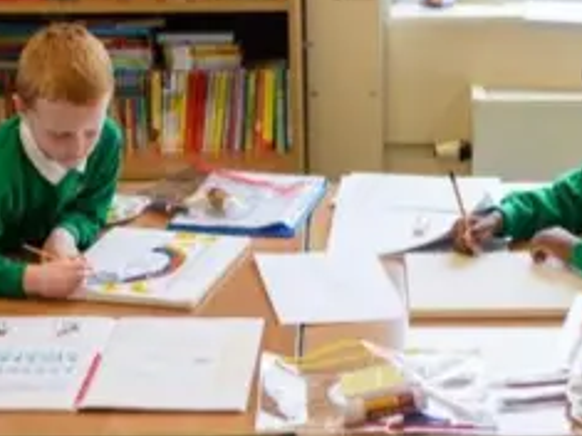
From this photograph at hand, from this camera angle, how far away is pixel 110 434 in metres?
2.01

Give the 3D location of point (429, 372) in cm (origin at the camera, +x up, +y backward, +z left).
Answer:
(-21, -215, -19)

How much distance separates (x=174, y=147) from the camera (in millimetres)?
3826

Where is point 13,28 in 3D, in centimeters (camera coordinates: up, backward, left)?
(46, -383, 67)

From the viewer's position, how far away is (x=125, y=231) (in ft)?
8.94

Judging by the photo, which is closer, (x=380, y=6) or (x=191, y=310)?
(x=191, y=310)

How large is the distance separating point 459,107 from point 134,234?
4.78ft

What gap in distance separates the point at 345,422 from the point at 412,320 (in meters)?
0.38

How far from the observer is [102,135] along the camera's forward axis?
9.24ft

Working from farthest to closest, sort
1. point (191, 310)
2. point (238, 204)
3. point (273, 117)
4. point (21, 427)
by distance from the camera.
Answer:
point (273, 117) → point (238, 204) → point (191, 310) → point (21, 427)

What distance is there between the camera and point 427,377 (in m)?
2.14

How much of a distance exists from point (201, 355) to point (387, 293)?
0.36 metres

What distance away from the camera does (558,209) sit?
106 inches

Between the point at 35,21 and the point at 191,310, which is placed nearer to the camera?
the point at 191,310

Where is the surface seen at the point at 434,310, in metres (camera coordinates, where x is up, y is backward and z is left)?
(-0.14, -2.36, -0.22)

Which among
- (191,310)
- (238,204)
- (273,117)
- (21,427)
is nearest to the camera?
(21,427)

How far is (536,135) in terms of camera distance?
3.82 metres

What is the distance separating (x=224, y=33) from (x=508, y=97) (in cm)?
72

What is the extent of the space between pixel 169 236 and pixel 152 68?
1200mm

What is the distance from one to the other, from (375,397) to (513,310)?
42 centimetres

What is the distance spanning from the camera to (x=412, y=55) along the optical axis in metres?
3.92

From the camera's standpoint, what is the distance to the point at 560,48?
391 centimetres

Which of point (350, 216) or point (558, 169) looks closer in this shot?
point (350, 216)
